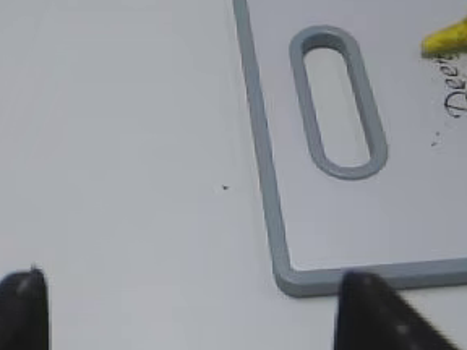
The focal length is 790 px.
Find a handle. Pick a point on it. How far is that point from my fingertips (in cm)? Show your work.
Where the fingertips would meet: pixel (190, 335), depth ≈ 12.0 cm
Handle: pixel (321, 38), depth ≈ 47.2 cm
Ahead = object depth − fingertip depth = 47.2 − 12.0 = 35.2 cm
Right of the fingertips ≈ 8.4 cm
Down from the fingertips ≈ -8.1 cm
Straight-line distance = √(ahead² + right² + down²) = √(35.2² + 8.4² + (-8.1)²) = 37.1 cm
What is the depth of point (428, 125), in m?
0.421
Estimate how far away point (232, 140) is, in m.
0.433
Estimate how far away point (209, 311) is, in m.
0.369
